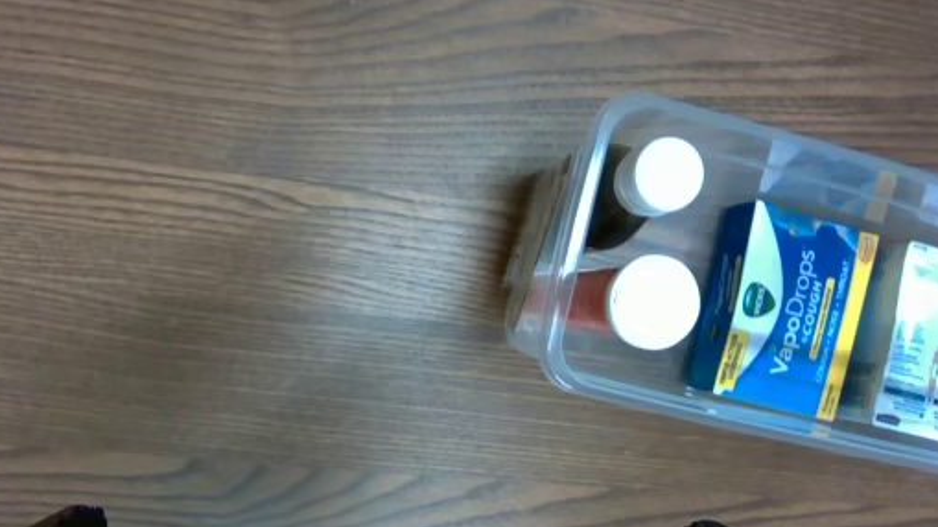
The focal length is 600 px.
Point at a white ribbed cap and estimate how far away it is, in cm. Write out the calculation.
Location: (653, 303)
Edges: (653, 255), (653, 349)
Size in pixels = 349 - 255 = 94 px
Physical size ~ 3.4 cm
Depth = focal length * physical size / size in pixels = 600 * 3.4 / 94 = 21.7 cm
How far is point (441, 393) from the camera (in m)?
0.35
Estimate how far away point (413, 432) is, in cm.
35.1
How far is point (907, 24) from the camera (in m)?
0.37
